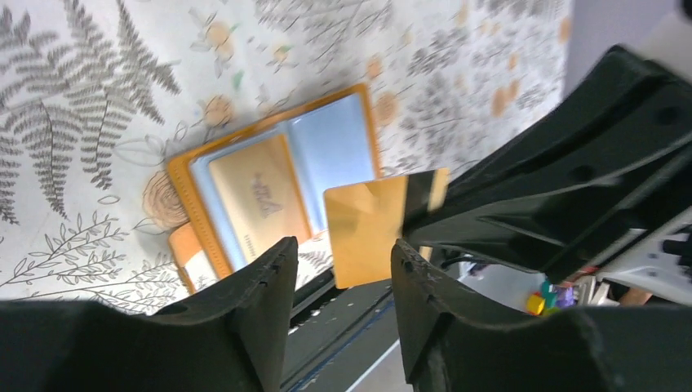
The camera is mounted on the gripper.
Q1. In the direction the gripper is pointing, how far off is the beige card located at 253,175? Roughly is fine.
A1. About 8cm.

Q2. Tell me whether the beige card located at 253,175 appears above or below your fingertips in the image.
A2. Above.

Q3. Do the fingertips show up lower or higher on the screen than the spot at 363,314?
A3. Higher.

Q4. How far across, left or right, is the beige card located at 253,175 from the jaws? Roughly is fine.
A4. 6cm to the left.

